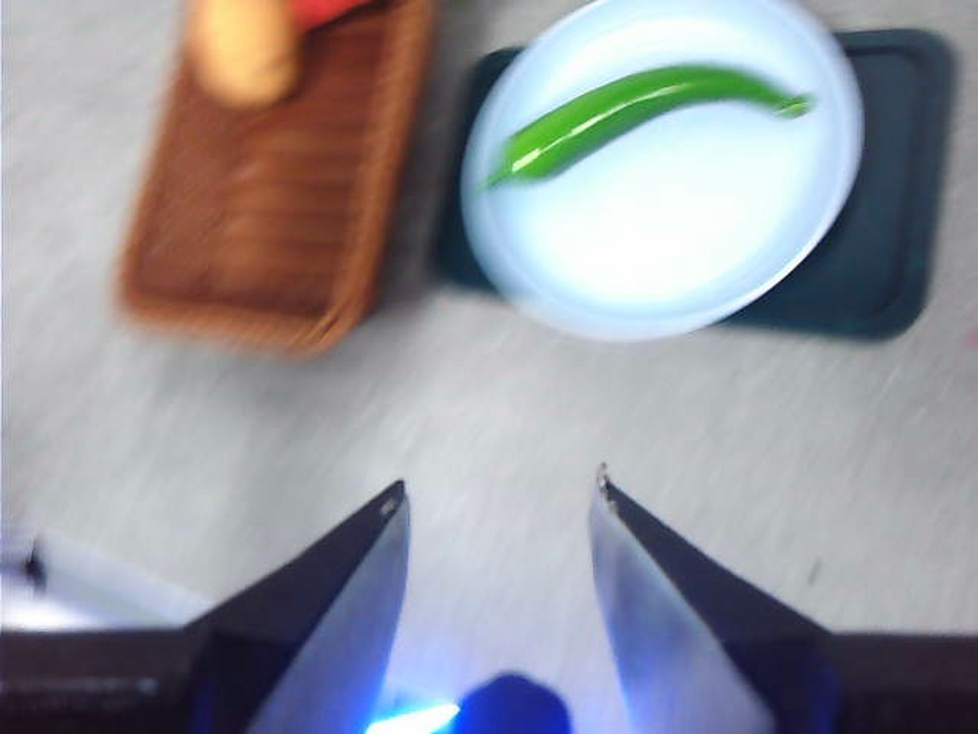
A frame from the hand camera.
<question>In the frame, are the gripper jaws left or right of the dark tray at (861, 286)?</question>
<answer>left</answer>
<question>Which horizontal direction in the frame should the gripper slide to get away from the pepper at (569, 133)?</question>
<answer>left</answer>
<question>On which side of the brown wicker basket at (260, 230) does the gripper appear in the picture, right or left?</question>
<answer>right</answer>
